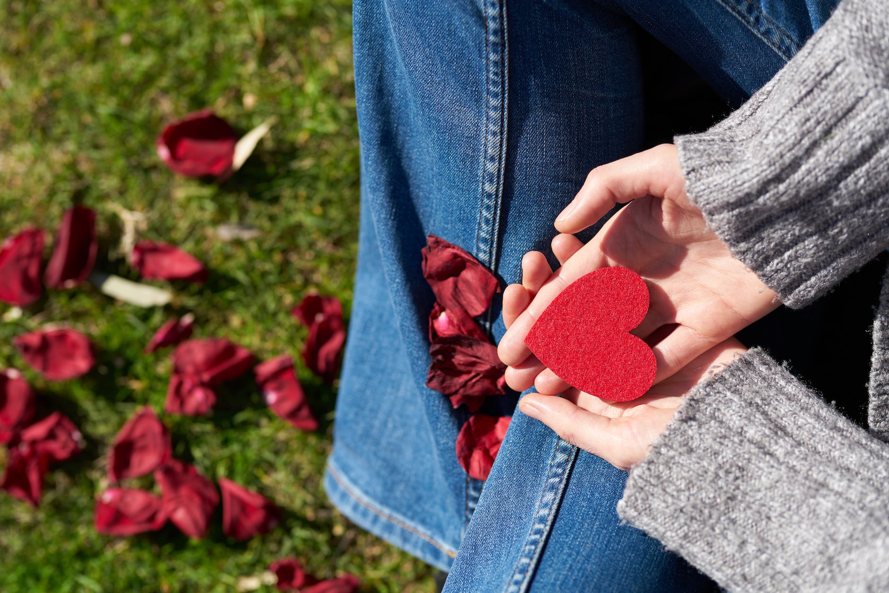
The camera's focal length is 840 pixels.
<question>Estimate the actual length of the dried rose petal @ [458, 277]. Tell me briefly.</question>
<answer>It's 5.0 centimetres long.</answer>
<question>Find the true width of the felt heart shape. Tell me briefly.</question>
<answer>My estimate is 6.8 centimetres.</answer>
